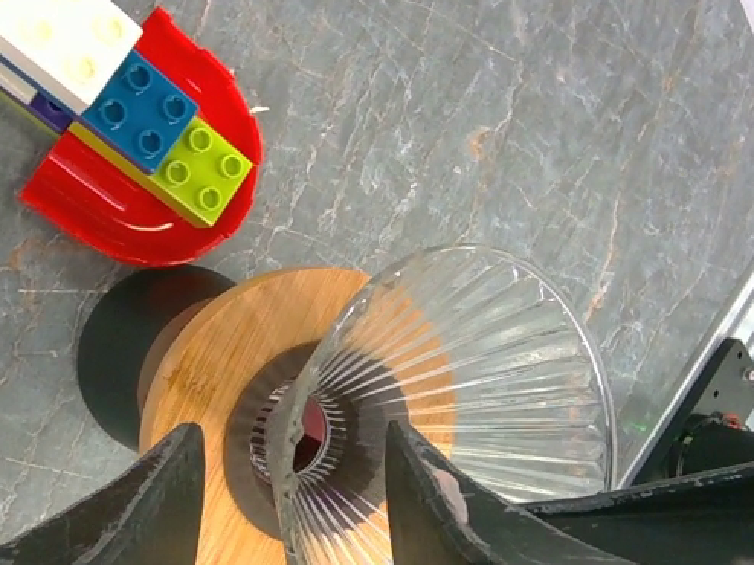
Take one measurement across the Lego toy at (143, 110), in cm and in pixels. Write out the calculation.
Real span ≈ 3.2 cm
Edges: (115, 149), (167, 79)
Apparent span = √((167 − 115)² + (149 − 79)²) = 87 px
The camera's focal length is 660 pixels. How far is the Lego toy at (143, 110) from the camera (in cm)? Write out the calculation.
Distance = focal length × real span ÷ apparent span = 660 × 3.2 ÷ 87 = 24.3 cm
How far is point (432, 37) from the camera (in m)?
0.360
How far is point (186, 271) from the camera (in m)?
0.307
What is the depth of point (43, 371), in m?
0.289
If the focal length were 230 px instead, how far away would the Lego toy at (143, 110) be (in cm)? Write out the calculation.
Distance = focal length × real span ÷ apparent span = 230 × 3.2 ÷ 87 = 8.5 cm
